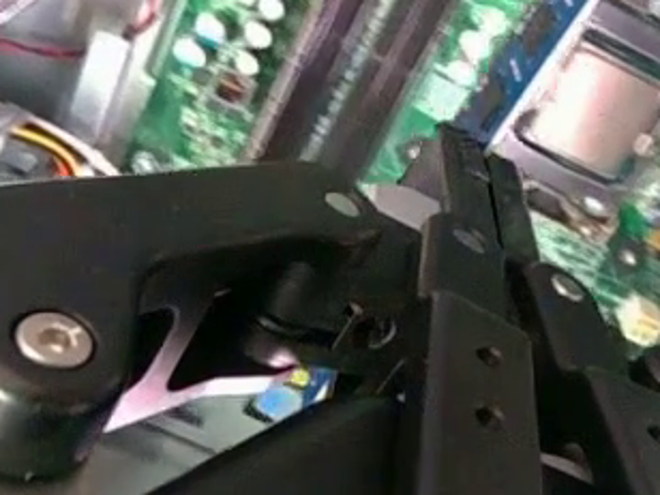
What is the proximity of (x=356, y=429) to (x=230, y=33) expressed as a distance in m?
0.176

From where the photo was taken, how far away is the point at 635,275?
0.268 meters

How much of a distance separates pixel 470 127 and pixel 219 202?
3.57 inches

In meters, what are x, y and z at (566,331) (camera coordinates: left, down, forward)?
(-0.033, 0.012, 0.117)

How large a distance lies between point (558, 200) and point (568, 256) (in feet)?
0.074

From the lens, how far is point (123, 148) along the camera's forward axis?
275mm

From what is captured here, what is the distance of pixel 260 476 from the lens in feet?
0.248

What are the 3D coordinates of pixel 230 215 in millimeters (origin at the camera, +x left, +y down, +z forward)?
(12, -4, 105)

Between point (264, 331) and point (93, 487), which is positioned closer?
point (93, 487)

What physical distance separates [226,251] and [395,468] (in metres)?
0.034

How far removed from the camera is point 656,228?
0.254 m

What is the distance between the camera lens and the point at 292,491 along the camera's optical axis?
0.076 metres

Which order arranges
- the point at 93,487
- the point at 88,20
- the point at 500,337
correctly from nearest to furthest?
the point at 93,487 < the point at 500,337 < the point at 88,20

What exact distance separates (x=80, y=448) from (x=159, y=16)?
200mm

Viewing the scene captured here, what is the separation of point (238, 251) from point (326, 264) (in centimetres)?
1.7

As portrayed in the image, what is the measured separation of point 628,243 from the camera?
0.858 ft

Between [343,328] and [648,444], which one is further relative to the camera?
[343,328]

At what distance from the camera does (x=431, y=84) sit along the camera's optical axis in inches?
9.60

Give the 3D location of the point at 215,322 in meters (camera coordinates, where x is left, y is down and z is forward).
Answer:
(0.015, 0.010, 0.114)

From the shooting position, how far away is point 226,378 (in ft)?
0.365

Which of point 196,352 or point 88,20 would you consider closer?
point 196,352

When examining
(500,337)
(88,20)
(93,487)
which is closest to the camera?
(93,487)

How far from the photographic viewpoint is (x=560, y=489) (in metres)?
0.091
